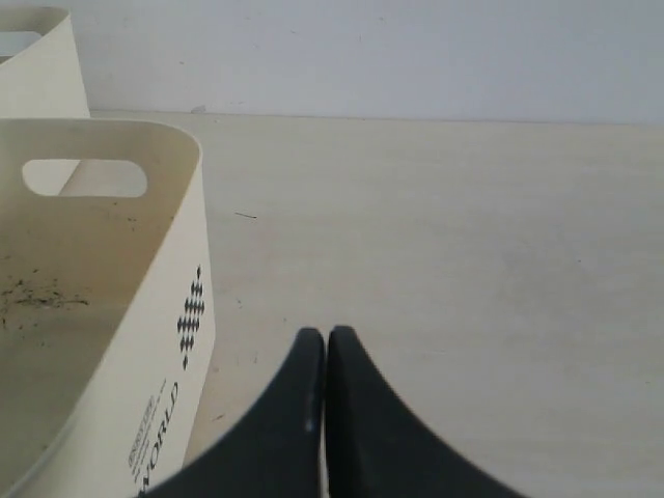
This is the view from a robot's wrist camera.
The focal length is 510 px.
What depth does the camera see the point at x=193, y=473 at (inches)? Somewhere near 2.5 in.
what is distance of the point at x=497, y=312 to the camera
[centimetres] The point at x=497, y=312 sits about 37.8 cm away.
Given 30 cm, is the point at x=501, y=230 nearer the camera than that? No
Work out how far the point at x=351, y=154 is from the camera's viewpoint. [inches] About 23.0 in from the camera.
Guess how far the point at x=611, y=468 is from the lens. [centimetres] Close to 28.2 cm.
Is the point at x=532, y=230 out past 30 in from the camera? No
